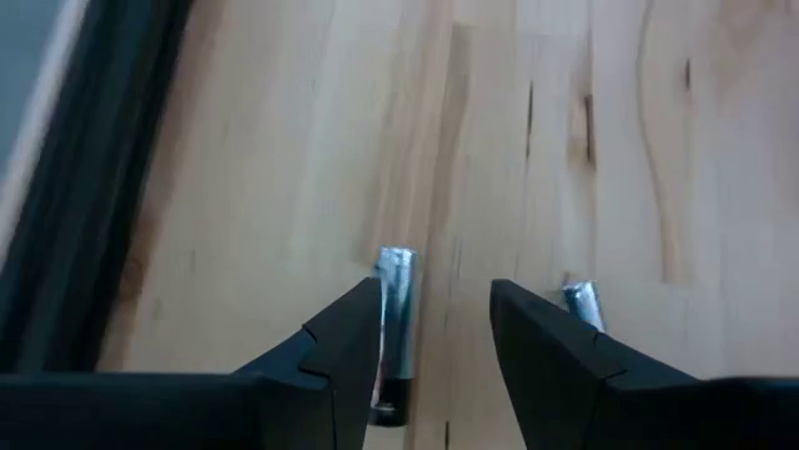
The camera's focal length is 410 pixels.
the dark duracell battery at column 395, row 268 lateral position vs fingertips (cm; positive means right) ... -1.3
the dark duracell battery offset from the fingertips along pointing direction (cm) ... 1.8
